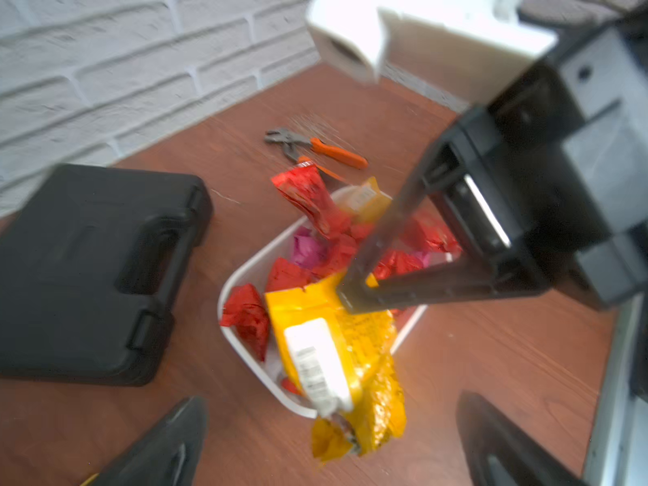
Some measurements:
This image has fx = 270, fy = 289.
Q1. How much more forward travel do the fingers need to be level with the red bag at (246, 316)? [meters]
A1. 0.14 m

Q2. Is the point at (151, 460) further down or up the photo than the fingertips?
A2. down

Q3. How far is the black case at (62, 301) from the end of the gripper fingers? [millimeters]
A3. 300 mm

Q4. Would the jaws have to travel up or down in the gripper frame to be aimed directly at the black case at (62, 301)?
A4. down

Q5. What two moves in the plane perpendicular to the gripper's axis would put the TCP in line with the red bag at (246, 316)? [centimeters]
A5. left by 8 cm / down by 8 cm

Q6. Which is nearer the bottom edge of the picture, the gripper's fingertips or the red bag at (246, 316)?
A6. the gripper's fingertips

